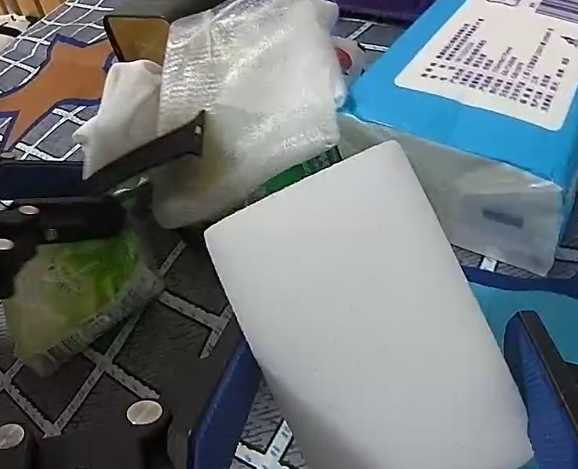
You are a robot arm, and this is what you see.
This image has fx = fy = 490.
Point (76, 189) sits 216 millimeters from the camera.
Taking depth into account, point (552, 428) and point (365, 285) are 48 millimeters apart.
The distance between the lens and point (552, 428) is 75 millimeters.
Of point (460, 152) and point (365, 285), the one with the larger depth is point (460, 152).
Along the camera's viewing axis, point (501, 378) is 92 millimeters out.
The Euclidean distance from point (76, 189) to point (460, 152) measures 170 millimeters.
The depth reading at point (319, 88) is 176 millimeters.
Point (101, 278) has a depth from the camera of 194 millimeters.
